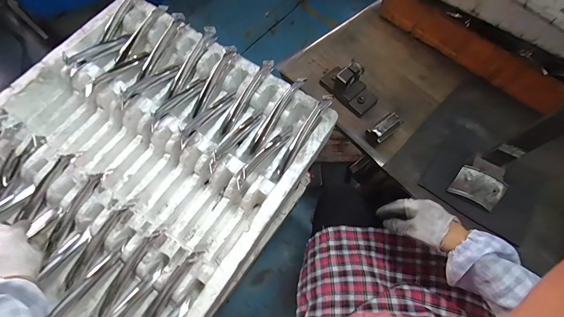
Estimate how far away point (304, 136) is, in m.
0.505
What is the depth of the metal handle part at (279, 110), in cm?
52.4
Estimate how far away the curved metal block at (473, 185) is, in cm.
56.5
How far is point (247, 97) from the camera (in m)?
0.532
